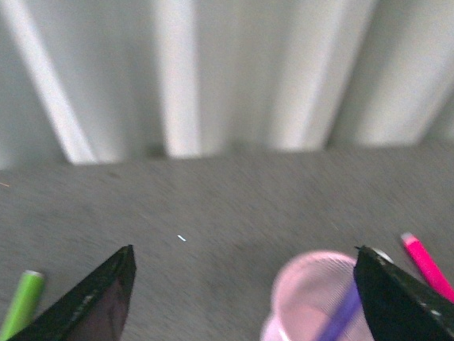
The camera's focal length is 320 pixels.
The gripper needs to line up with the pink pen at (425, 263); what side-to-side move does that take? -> 0.25 metres to the right
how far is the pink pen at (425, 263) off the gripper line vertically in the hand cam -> 0.19 metres down
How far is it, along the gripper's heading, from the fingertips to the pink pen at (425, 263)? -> 0.21 metres
